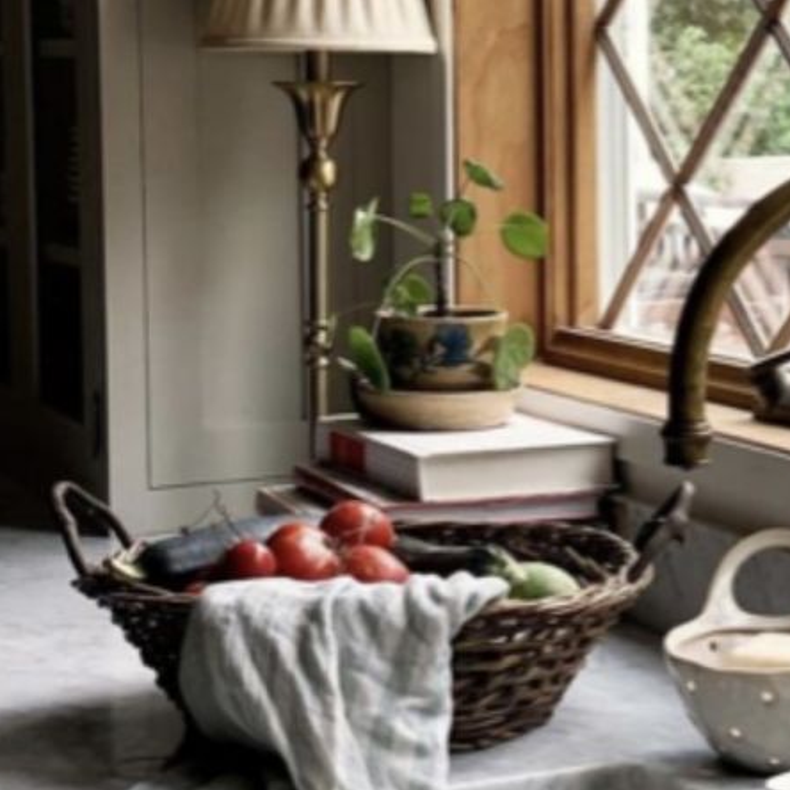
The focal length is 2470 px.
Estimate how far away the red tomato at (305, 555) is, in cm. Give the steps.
Edge pixels: (272, 554), (338, 554)
Physical size ≈ 5.0 cm
Size in pixels = 338 - 272 = 66 px
Depth = focal length · physical size / size in pixels = 2470 · 5.0 / 66 = 187.1 cm
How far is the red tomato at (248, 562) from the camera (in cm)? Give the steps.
Edge pixels: (220, 564), (277, 564)
Physical size ≈ 4.3 cm
Size in pixels = 277 - 220 = 57 px
Depth = focal length · physical size / size in pixels = 2470 · 4.3 / 57 = 186.3 cm
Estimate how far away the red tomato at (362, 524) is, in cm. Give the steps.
Edge pixels: (320, 522), (394, 527)
Physical size ≈ 5.8 cm
Size in pixels = √((394 - 320)² + (527 - 522)²) = 74 px
Depth = focal length · physical size / size in pixels = 2470 · 5.8 / 74 = 193.6 cm
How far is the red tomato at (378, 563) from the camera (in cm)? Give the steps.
Edge pixels: (343, 570), (409, 570)
Physical size ≈ 4.9 cm
Size in pixels = 409 - 343 = 66 px
Depth = focal length · physical size / size in pixels = 2470 · 4.9 / 66 = 183.4 cm
